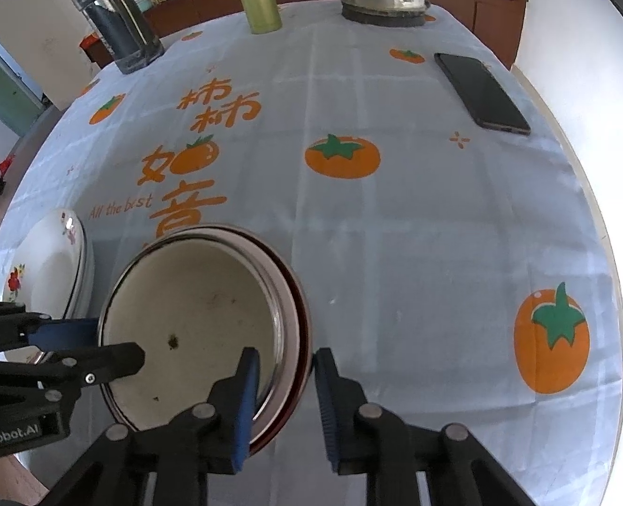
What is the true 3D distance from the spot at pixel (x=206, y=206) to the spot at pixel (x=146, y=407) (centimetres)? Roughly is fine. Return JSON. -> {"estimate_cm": 17}
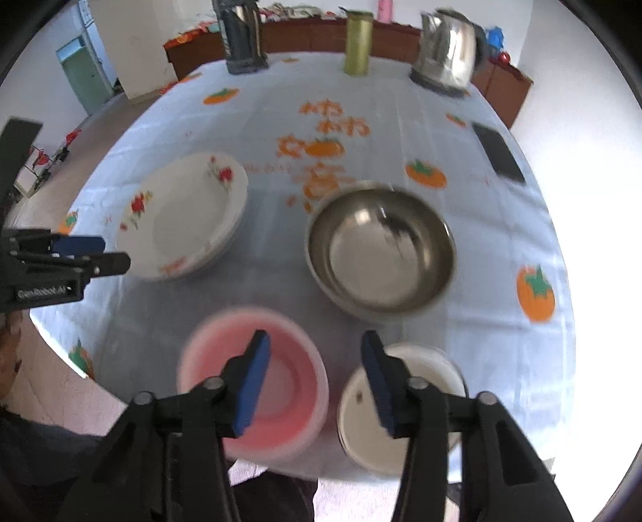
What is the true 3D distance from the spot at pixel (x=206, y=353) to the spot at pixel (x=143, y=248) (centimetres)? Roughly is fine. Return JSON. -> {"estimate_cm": 16}
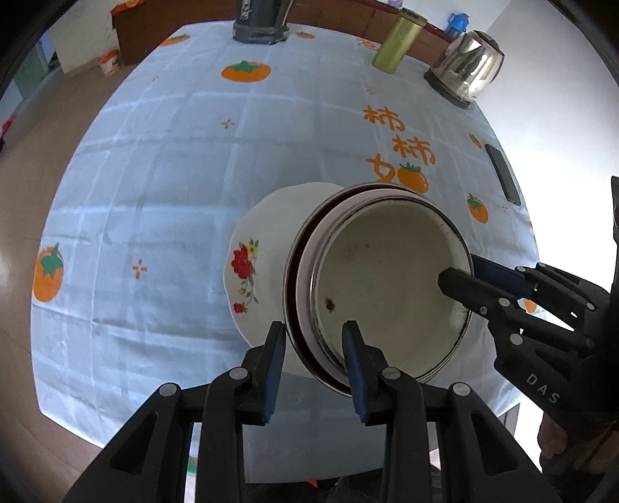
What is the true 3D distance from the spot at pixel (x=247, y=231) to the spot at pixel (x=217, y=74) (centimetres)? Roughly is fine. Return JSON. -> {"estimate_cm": 34}
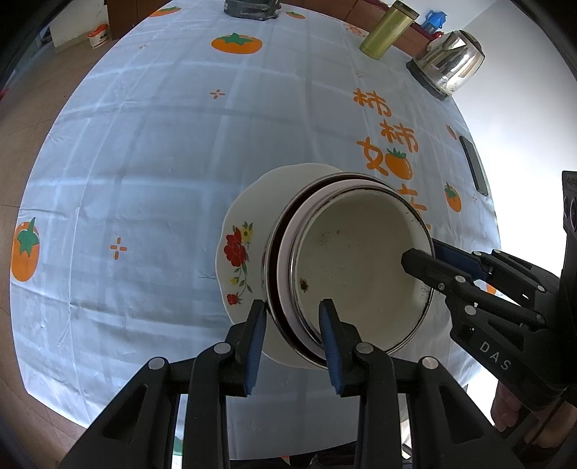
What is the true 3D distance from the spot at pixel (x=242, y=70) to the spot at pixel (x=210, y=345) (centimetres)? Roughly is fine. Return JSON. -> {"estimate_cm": 35}
